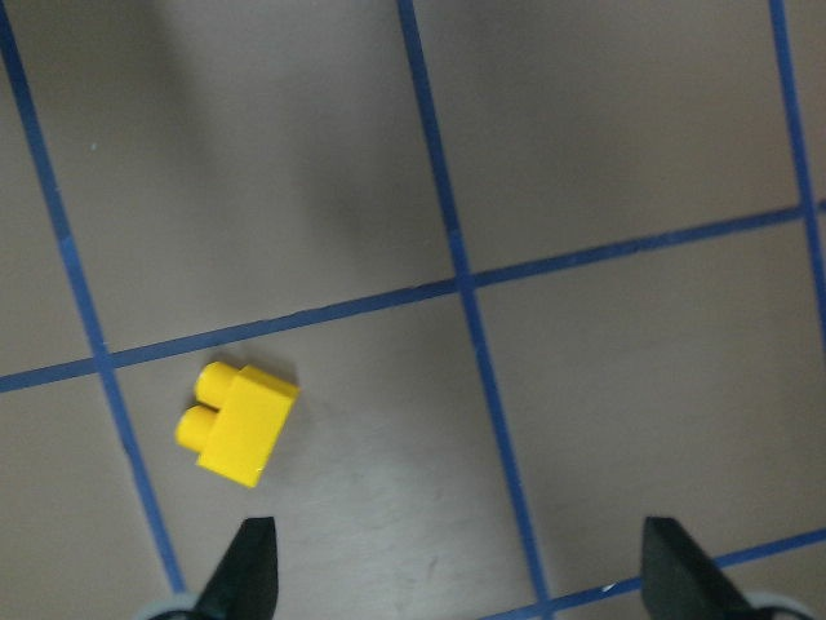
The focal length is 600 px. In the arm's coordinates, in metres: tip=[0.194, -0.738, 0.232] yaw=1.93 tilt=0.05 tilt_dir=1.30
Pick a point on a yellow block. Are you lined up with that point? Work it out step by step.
Yellow block: at (234, 429)
Where the gripper would land: (421, 352)
Error right in the image ≈ -0.117 m
Error up in the image ≈ -0.041 m
Image right, in the arm's axes = (cos(yaw), sin(yaw)) = (cos(1.93), sin(1.93)) = (-0.352, 0.936)
Image up, in the arm's axes = (-sin(yaw), cos(yaw)) = (-0.936, -0.352)
Move = error right × image right + error up × image up = -0.117 × (-0.352, 0.936) + (-0.041) × (-0.936, -0.352) = (0.080, -0.095) m
Target = tip + move = (0.194, -0.738) + (0.080, -0.095) = (0.274, -0.833) m
Distance to move = √(0.080² + (-0.095)²) = 0.124 m
Lined up (within 0.02 m)? 0.124 ≥ 0.02, so no
